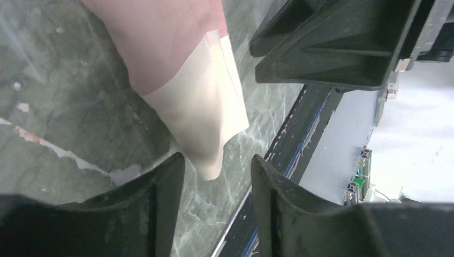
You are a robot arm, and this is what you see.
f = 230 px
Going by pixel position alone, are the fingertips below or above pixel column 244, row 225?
The fingertips appear above pixel column 244, row 225 in the picture.

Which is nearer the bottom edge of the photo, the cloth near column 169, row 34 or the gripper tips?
The gripper tips are closer to the bottom edge than the cloth near column 169, row 34.

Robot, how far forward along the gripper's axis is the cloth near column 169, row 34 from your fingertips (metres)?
Along the gripper's pointing direction, the cloth near column 169, row 34 lies ahead of the fingertips by 0.028 metres.

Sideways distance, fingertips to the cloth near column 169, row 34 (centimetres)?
The lateral offset of the cloth near column 169, row 34 from the gripper fingertips is 2.2 centimetres left.

